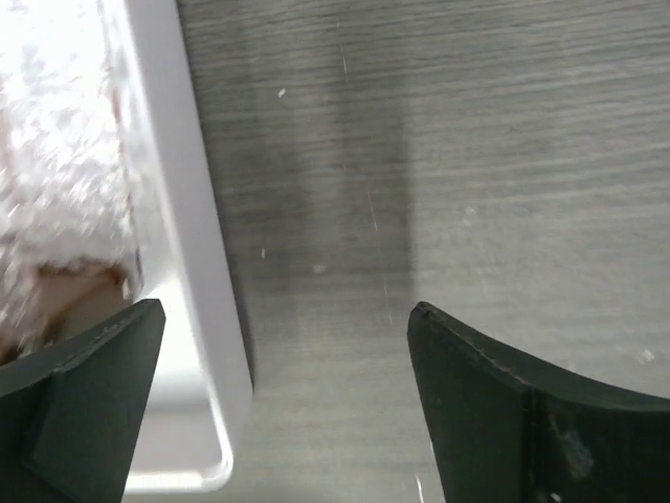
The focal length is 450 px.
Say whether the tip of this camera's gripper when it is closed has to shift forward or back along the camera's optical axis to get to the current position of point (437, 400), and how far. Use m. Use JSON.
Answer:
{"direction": "back", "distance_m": 0.023}

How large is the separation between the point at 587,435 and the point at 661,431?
0.042ft

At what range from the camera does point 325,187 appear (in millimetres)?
161

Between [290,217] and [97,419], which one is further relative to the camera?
[290,217]

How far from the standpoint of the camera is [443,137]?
157mm

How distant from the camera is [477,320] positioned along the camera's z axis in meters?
0.175

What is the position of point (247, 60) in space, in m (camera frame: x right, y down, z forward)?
(-0.029, -0.064, 0.149)

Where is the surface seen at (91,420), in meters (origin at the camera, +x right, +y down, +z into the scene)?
(-0.053, 0.037, 0.094)

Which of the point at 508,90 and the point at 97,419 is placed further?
the point at 508,90

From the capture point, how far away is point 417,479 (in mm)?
195

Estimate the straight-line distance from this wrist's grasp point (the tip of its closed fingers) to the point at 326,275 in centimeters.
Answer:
2.8

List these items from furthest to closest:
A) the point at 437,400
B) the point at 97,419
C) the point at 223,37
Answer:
the point at 223,37, the point at 437,400, the point at 97,419

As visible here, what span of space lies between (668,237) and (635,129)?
0.040m

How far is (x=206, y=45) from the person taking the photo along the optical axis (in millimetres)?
148

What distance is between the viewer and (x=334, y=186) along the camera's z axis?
0.161 m

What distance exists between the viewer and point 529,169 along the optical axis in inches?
6.27

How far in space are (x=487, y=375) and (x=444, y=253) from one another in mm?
79

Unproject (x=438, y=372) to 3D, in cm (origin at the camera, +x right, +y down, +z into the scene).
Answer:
(2.7, 3.2, 12.3)

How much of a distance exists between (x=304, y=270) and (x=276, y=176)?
3.6 centimetres

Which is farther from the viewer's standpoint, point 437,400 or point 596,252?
point 596,252

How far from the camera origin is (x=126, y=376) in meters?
0.113

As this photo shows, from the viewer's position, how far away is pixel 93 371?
94mm

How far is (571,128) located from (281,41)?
0.325 ft

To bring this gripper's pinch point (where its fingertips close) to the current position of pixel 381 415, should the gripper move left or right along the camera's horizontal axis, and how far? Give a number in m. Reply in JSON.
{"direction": "right", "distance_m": 0.036}

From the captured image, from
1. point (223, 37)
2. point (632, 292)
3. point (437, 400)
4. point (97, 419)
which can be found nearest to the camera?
point (97, 419)

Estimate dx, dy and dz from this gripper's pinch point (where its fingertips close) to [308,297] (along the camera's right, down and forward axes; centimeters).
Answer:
(0.7, -0.3, 2.5)

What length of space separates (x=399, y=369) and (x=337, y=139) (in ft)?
0.300
